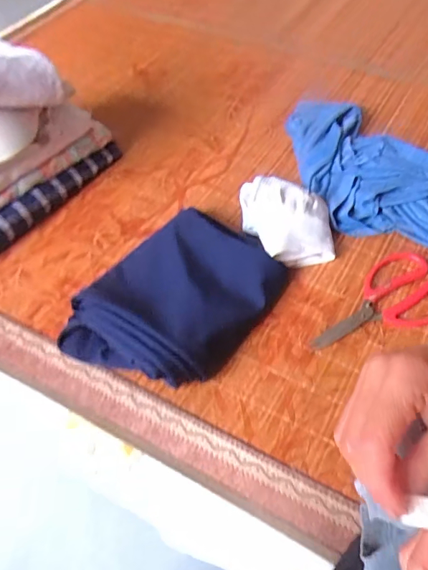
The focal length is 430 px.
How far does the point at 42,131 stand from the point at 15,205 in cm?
10.6

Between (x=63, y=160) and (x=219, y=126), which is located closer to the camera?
(x=63, y=160)

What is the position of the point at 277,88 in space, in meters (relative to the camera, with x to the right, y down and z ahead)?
(0.123, -0.361, 0.806)

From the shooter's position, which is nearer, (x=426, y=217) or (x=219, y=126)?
(x=426, y=217)

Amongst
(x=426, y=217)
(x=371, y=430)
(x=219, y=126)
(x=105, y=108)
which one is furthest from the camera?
(x=105, y=108)

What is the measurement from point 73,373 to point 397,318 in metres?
0.374

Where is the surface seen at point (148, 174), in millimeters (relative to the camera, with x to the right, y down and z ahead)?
(-90, -171, 724)

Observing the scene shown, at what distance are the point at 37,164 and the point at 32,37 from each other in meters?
0.567

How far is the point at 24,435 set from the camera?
1200mm

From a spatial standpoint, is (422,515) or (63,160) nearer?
(422,515)

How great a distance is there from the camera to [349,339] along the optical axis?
1.581 ft

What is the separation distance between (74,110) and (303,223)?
0.391 metres

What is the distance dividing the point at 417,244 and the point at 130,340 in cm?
37.8

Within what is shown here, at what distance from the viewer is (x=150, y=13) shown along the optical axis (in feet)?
3.617

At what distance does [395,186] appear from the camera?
56.2 cm

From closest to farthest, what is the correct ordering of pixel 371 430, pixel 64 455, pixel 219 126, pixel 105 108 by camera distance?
pixel 371 430, pixel 219 126, pixel 105 108, pixel 64 455

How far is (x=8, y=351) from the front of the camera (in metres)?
0.561

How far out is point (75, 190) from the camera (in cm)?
71.0

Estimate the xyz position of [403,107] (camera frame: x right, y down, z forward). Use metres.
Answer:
(0.332, -0.309, 0.711)

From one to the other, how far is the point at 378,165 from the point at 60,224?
45.5cm

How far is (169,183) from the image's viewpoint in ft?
2.297

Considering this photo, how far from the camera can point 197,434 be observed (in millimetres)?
458

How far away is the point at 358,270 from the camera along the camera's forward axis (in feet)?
1.743
